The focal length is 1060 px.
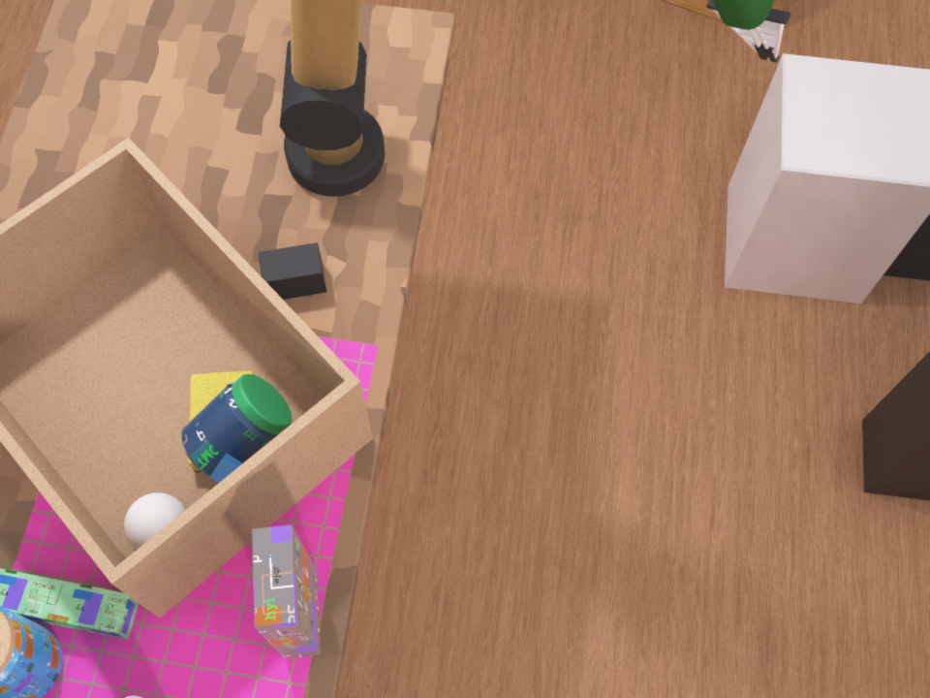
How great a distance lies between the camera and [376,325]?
4.195 ft

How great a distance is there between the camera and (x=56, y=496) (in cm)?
101.3

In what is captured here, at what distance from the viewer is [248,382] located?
110.8cm

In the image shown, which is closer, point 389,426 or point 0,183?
point 0,183

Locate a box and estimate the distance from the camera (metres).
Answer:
[294,270], 1.252 metres

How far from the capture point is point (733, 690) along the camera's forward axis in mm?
1927

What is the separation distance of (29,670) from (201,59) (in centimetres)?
81.9

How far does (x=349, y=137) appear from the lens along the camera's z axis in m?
1.252

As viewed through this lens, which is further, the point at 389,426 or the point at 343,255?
the point at 389,426

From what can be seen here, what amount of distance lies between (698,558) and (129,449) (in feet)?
3.936

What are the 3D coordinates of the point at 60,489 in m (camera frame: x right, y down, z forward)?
(-0.412, 0.143, 1.082)

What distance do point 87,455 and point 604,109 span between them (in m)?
1.612

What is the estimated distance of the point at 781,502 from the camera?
2.073 m

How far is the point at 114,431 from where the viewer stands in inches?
47.93

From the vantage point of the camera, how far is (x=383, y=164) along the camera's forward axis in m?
1.368

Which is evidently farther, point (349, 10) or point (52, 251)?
point (52, 251)

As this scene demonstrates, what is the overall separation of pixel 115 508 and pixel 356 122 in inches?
20.23

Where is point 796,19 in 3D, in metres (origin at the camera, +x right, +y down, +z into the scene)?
(0.805, -0.798, 2.573)
